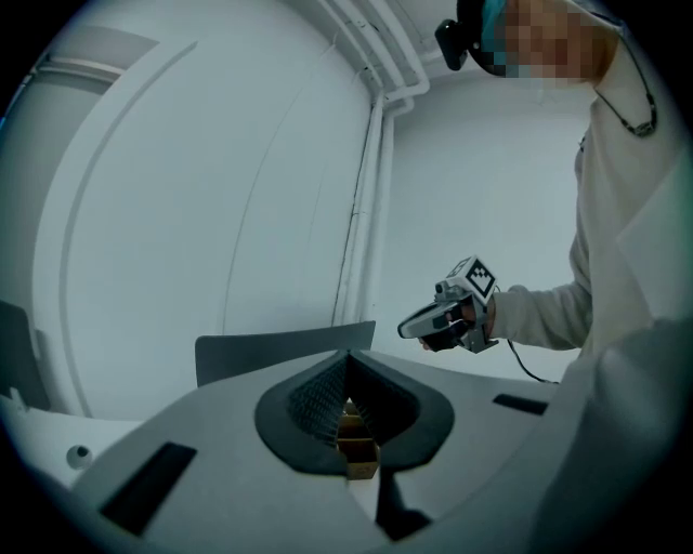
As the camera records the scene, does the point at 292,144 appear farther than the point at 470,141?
No

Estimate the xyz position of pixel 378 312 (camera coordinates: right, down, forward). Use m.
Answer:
(0.224, 0.275, 1.148)

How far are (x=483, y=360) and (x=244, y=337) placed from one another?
119.1cm

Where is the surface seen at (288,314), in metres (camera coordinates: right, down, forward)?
(-0.228, 0.157, 0.605)

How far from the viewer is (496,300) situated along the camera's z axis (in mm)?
230

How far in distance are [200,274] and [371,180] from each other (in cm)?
91.1

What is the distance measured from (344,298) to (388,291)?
18.30 inches

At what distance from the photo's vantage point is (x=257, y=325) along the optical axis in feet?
1.652

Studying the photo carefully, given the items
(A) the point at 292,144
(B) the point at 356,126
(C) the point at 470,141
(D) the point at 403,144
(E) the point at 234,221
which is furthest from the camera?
(D) the point at 403,144

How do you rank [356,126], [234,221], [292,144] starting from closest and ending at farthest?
1. [234,221]
2. [292,144]
3. [356,126]

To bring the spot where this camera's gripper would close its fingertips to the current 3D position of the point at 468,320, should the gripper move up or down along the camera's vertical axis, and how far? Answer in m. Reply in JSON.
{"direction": "down", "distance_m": 0.026}

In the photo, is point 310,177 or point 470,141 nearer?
point 310,177

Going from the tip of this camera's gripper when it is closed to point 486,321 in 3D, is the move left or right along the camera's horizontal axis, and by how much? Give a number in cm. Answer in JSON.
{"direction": "right", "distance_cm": 23.4}

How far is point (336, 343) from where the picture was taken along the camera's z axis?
2.165ft

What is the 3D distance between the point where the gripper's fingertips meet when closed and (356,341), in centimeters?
72.9

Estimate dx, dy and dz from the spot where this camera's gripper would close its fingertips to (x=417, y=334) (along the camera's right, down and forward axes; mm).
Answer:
(107, 46, 136)

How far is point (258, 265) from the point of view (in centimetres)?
49.5

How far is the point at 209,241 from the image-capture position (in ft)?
1.206

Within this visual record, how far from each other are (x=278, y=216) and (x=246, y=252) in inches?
6.75

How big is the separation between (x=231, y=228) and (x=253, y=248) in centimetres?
9.3

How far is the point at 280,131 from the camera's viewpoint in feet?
1.551

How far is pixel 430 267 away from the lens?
1023 mm

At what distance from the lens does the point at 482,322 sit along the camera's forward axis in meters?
0.214

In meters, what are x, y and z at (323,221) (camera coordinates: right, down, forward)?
(-0.107, -0.237, 0.706)

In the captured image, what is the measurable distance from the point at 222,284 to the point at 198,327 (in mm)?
143

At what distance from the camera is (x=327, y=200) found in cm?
71.4
